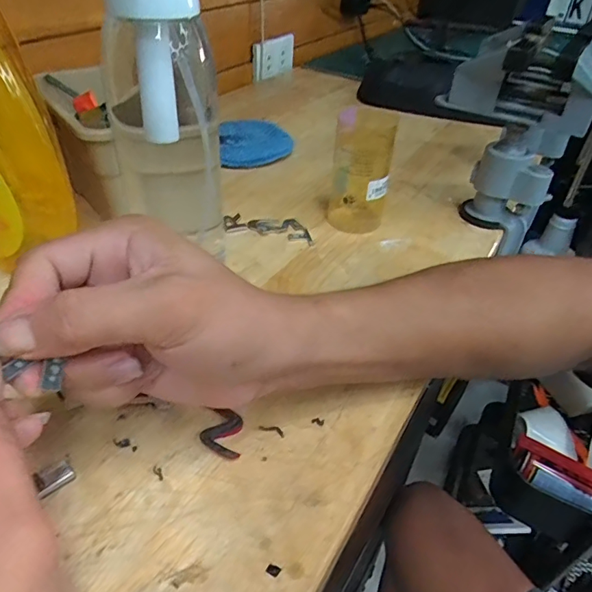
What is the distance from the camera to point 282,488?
0.799ft

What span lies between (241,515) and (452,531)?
0.397 m

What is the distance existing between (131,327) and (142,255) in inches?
1.68

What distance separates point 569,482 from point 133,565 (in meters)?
0.650

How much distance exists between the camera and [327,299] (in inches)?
9.52

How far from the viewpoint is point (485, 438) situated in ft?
3.582

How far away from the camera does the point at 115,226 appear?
8.37 inches

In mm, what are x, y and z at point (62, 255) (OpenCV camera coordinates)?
(-98, -17, 199)

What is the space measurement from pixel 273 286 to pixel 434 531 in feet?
1.171

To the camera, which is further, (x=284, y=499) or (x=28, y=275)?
(x=284, y=499)

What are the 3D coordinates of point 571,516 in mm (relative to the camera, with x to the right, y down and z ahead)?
(356, 285, 613)

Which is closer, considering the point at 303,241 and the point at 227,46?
the point at 303,241

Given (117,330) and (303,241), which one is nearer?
(117,330)

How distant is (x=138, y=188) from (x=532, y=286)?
0.840 feet

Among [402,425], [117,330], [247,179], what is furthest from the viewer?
[247,179]

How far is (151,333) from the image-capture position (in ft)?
0.585

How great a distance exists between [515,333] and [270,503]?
164 mm

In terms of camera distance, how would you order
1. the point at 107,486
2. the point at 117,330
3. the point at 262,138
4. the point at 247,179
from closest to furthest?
the point at 117,330, the point at 107,486, the point at 247,179, the point at 262,138

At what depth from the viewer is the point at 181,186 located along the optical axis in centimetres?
31.9

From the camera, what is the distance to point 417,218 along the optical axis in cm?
45.9

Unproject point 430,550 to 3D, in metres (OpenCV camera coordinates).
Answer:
(0.147, 0.278, 0.517)

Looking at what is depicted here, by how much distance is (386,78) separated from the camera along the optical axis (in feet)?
2.465

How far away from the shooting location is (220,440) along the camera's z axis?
10.24 inches
